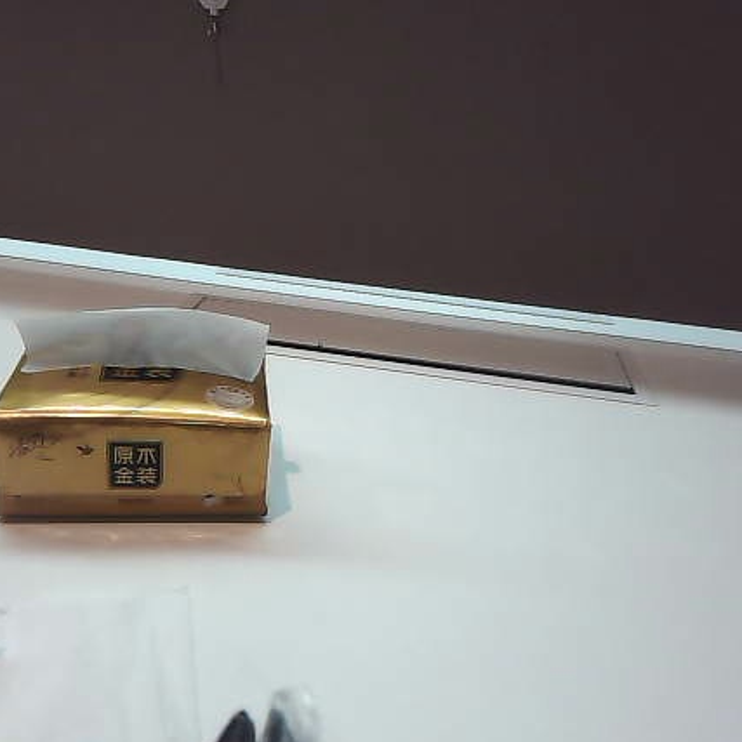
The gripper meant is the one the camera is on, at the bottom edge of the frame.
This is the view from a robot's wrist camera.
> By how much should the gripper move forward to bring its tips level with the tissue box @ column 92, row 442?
25.6 cm more.
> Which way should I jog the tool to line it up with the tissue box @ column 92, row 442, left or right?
Left, that's it.
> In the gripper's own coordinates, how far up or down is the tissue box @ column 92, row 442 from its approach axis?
Go 13.0 cm down.
